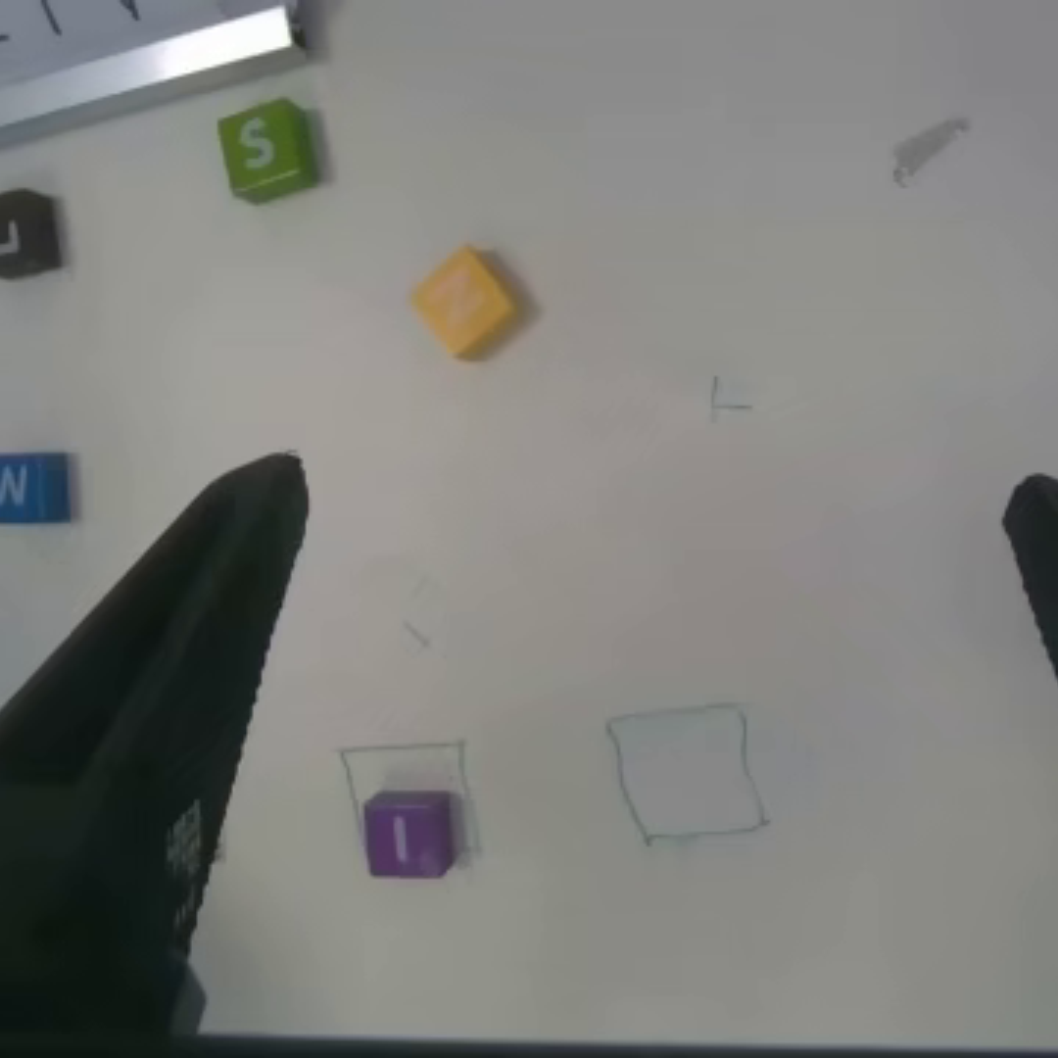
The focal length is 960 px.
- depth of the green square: 352 millimeters
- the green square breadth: 33 millimeters
